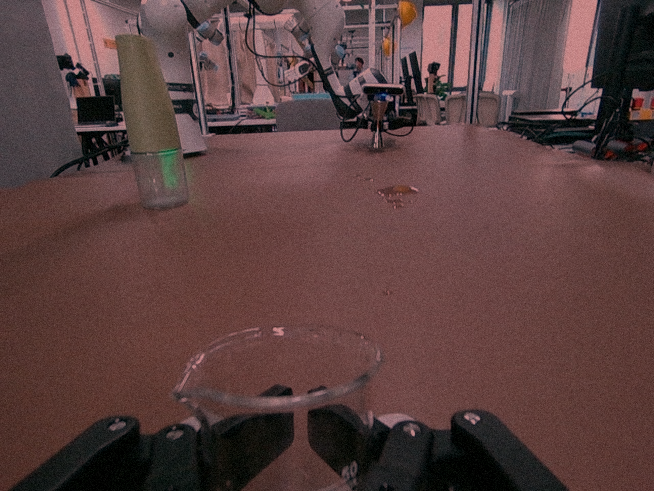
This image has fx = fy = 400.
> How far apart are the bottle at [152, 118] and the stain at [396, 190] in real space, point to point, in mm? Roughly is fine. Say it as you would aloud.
Three hundred seventy-nine millimetres
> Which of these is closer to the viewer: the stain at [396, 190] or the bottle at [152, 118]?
The bottle
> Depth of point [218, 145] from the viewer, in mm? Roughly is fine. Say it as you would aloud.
One thousand three hundred thirty-three millimetres
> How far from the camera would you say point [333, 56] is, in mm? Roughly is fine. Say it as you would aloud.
One thousand one hundred eight millimetres
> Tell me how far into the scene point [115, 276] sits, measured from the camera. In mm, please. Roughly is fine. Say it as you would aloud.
Three hundred seventy millimetres
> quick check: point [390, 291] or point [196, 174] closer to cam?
Point [390, 291]
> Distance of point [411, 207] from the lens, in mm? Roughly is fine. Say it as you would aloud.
Five hundred fifty-one millimetres
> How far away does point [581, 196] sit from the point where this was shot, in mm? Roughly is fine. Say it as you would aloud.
Five hundred sixty-four millimetres
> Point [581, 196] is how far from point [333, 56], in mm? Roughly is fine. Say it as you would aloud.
Seven hundred ninety-six millimetres
